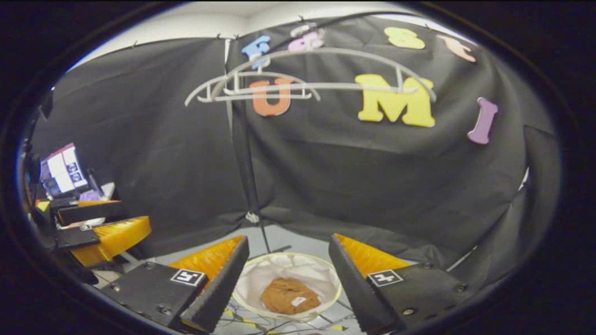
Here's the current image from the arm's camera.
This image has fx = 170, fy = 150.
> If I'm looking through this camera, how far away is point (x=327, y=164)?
Looking through the camera, point (x=327, y=164) is about 88.5 centimetres away.
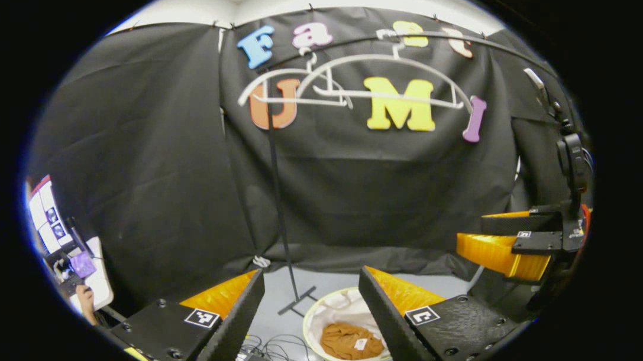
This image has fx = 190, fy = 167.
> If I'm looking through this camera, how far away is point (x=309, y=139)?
Looking through the camera, point (x=309, y=139) is about 90.0 centimetres away.
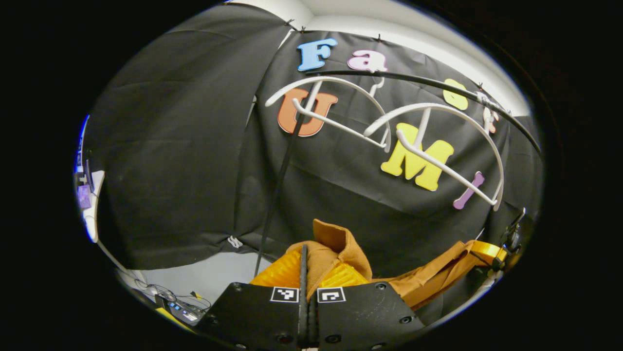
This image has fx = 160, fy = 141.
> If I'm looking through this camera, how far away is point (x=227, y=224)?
Looking through the camera, point (x=227, y=224) is about 92.3 centimetres away.
